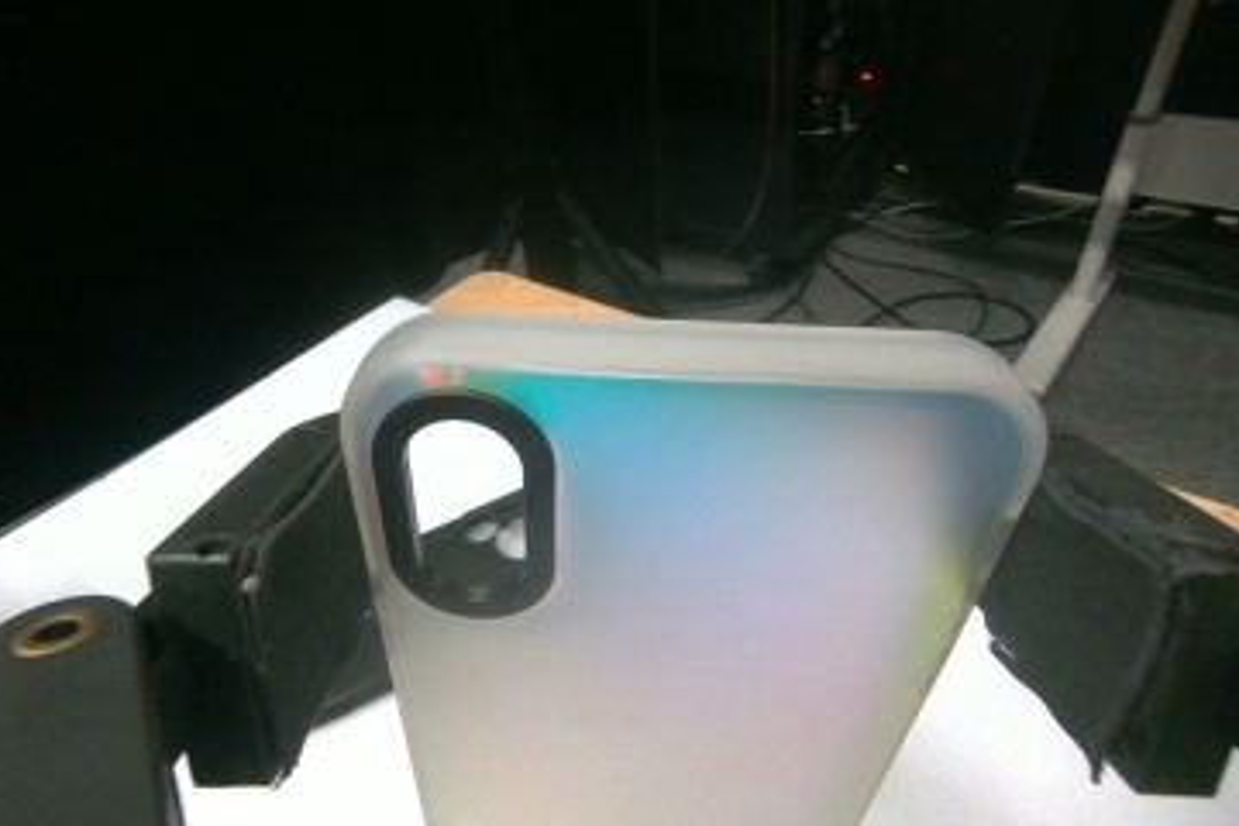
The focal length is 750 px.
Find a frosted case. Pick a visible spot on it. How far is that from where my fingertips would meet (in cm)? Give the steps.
Where the fingertips would meet: at (649, 455), depth ≈ 11.2 cm
Frosted case: at (690, 586), depth ≈ 8.0 cm
Ahead = object depth - fingertip depth = 8.0 - 11.2 = -3.2 cm
Right of the fingertips ≈ 0.2 cm
Down from the fingertips ≈ 1.2 cm
Straight-line distance = √(ahead² + right² + down²) = √((-3.2)² + 0.2² + 1.2²) = 3.4 cm
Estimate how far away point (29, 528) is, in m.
0.447
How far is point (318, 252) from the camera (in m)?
1.279
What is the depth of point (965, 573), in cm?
7.8
